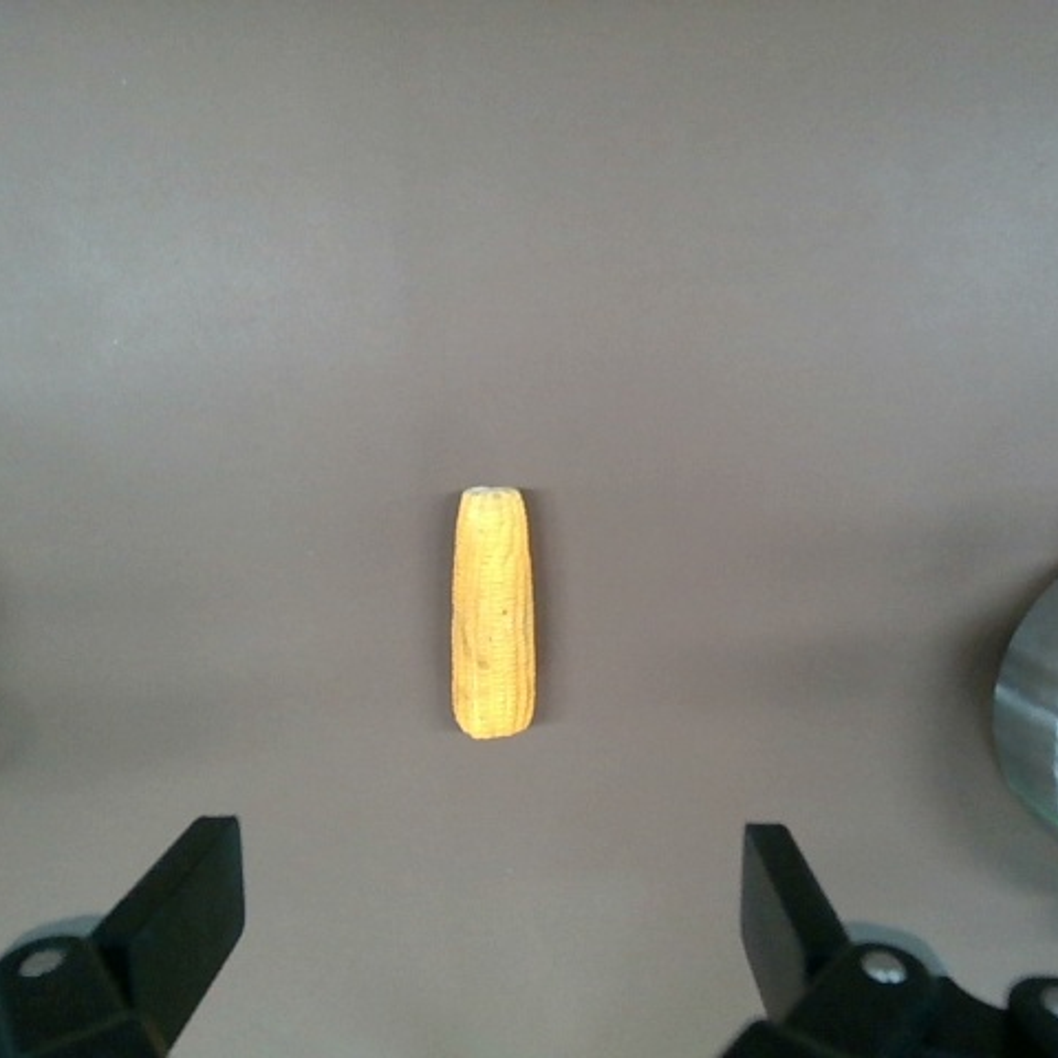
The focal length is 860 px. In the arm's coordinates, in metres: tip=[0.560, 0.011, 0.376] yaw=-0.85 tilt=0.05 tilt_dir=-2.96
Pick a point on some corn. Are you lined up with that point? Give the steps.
Corn: pixel (494, 622)
Going straight down, the gripper lands at: (549, 530)
Error right in the picture ≈ -0.032 m
Error up in the picture ≈ -0.048 m
Picture right, in the arm's axes = (cos(yaw), sin(yaw)) = (cos(-0.85), sin(-0.85)) = (0.660, -0.751)
Picture up, in the arm's axes = (-sin(yaw), cos(yaw)) = (0.751, 0.660)
Move = error right × picture right + error up × picture up = -0.032 × (0.660, -0.751) + (-0.048) × (0.751, 0.660) = (-0.057, -0.008) m
New position = tip + move = (0.560, 0.011) + (-0.057, -0.008) = (0.503, 0.003) m
Length of the move = √((-0.057)² + (-0.008)²) = 0.058 m
Lined up (within 0.02 m)? 0.058 ≥ 0.02, so no
